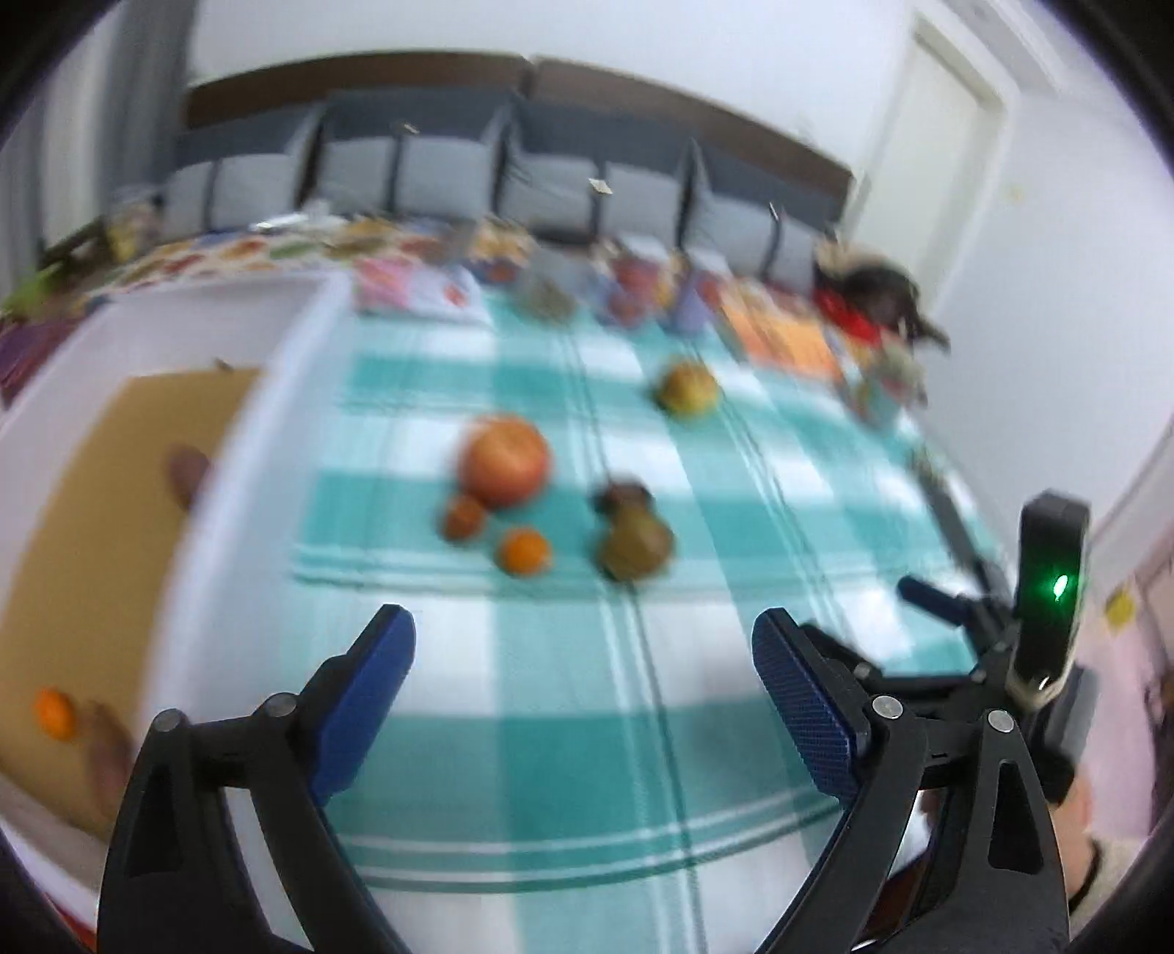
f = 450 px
1. For the green-brown fruit located at x=635, y=547 and the yellow fruit located at x=687, y=389 to be equally far from the camera by moving only the yellow fruit located at x=687, y=389, should the yellow fruit located at x=687, y=389 go away from the camera or toward the camera?
Options: toward the camera | away from the camera
toward the camera
2. Sweeping the large orange-red fruit located at x=505, y=459 closer to the yellow fruit located at x=687, y=389: fingers go on which side of the large orange-red fruit located at x=505, y=459, left or right, in the camera view?
Options: left | right
left
3. For a time-of-flight sensor at the lens, would the large orange-red fruit located at x=505, y=459 or the yellow fruit located at x=687, y=389 return its echo later? Answer the yellow fruit located at x=687, y=389 or the large orange-red fruit located at x=505, y=459.
Options: the yellow fruit | the large orange-red fruit
the yellow fruit
4. Suppose the yellow fruit located at x=687, y=389 and the large orange-red fruit located at x=505, y=459 swapped spots. In the image, which side of the large orange-red fruit located at x=505, y=459 would the yellow fruit located at x=687, y=389 then be on: left or right?
Options: right | left
left
